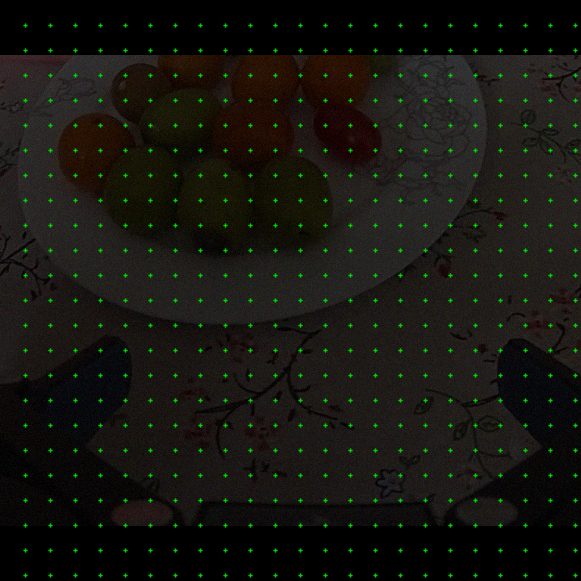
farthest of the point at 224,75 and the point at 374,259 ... the point at 224,75
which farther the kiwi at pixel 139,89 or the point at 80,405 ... the kiwi at pixel 139,89
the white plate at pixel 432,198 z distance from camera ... 21 cm
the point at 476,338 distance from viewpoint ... 20 cm
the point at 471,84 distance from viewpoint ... 23 cm
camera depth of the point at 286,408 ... 19 cm
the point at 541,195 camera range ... 22 cm
